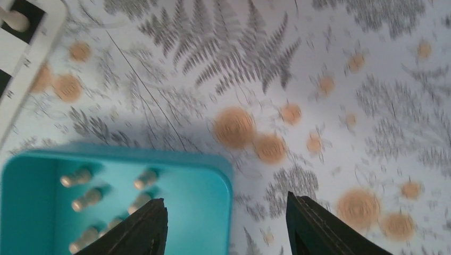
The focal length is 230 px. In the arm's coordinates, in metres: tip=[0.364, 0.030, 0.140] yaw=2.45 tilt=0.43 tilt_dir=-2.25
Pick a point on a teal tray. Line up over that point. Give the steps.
Teal tray: pixel (41, 224)
Where the gripper would land: (233, 161)
Gap right in the image ≈ -0.190 m
Gap up in the image ≈ -0.059 m
Image right, in the arm's axes = (cos(yaw), sin(yaw)) = (cos(2.45), sin(2.45)) = (-0.770, 0.638)
Image up, in the arm's axes = (-sin(yaw), cos(yaw)) = (-0.638, -0.770)
Move = gap right × image right + gap up × image up = -0.190 × (-0.770, 0.638) + (-0.059) × (-0.638, -0.770) = (0.184, -0.076) m
Goal = tip + move = (0.364, 0.030) + (0.184, -0.076) = (0.548, -0.046) m
Distance to move = √(0.184² + (-0.076)²) = 0.199 m
Already lined up (within 0.02 m)? 0.199 ≥ 0.02, so no
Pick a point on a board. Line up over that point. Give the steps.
Board: pixel (25, 46)
Where the gripper would land: (233, 161)
Gap right in the image ≈ -0.211 m
Gap up in the image ≈ 0.120 m
Image right, in the arm's axes = (cos(yaw), sin(yaw)) = (cos(2.45), sin(2.45)) = (-0.770, 0.638)
Image up, in the arm's axes = (-sin(yaw), cos(yaw)) = (-0.638, -0.770)
Move = gap right × image right + gap up × image up = -0.211 × (-0.770, 0.638) + 0.120 × (-0.638, -0.770) = (0.086, -0.227) m
Goal = tip + move = (0.364, 0.030) + (0.086, -0.227) = (0.450, -0.197) m
Distance to move = √(0.086² + (-0.227)²) = 0.243 m
Already lined up (within 0.02 m)? 0.243 ≥ 0.02, so no
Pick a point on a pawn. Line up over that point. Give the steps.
Pawn: pixel (91, 197)
Where the gripper would land: (233, 161)
Gap right in the image ≈ -0.141 m
Gap up in the image ≈ -0.034 m
Image right, in the arm's axes = (cos(yaw), sin(yaw)) = (cos(2.45), sin(2.45)) = (-0.770, 0.638)
Image up, in the arm's axes = (-sin(yaw), cos(yaw)) = (-0.638, -0.770)
Move = gap right × image right + gap up × image up = -0.141 × (-0.770, 0.638) + (-0.034) × (-0.638, -0.770) = (0.130, -0.064) m
Goal = tip + move = (0.364, 0.030) + (0.130, -0.064) = (0.494, -0.034) m
Distance to move = √(0.130² + (-0.064)²) = 0.145 m
Already lined up (within 0.02 m)? 0.145 ≥ 0.02, so no
